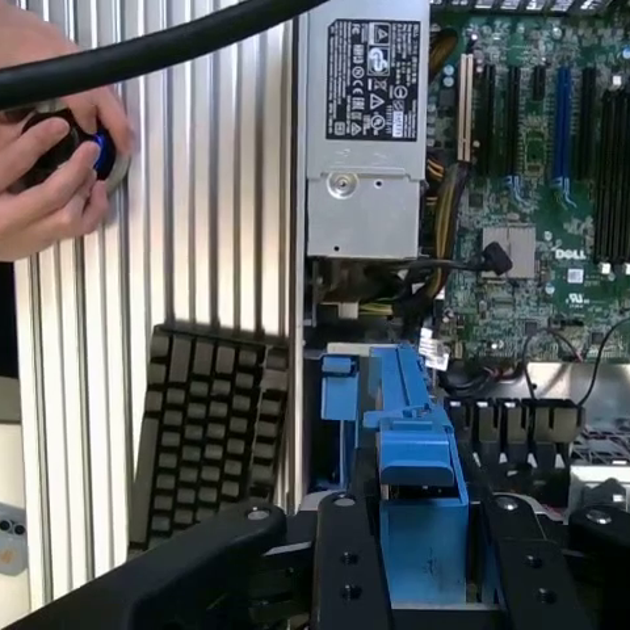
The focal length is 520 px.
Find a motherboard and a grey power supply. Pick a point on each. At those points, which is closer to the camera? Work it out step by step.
Motherboard: at (620, 134), depth ≈ 42.6 cm
Grey power supply: at (366, 59), depth ≈ 28.1 cm
Comparison: 28.1 < 42.6
Answer: grey power supply
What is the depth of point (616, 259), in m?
0.433
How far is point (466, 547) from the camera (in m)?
0.116
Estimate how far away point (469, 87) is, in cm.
41.3
